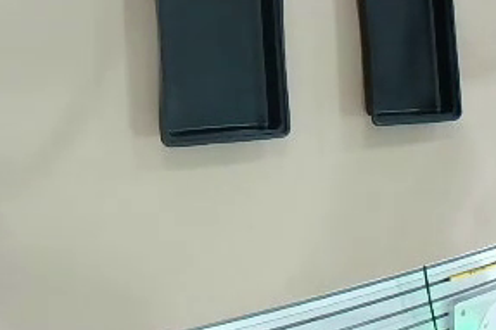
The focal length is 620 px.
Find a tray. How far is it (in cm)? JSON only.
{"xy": [218, 2], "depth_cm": 63.5}
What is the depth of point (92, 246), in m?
0.592
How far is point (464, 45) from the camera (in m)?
0.786
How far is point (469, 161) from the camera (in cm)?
80.1
